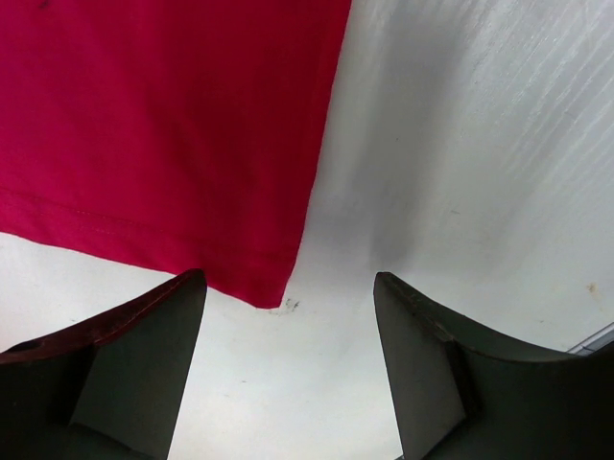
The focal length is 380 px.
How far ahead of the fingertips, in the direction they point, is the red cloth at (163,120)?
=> 0.7 in
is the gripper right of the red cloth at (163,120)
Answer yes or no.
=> yes
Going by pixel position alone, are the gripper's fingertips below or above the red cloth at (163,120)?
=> below
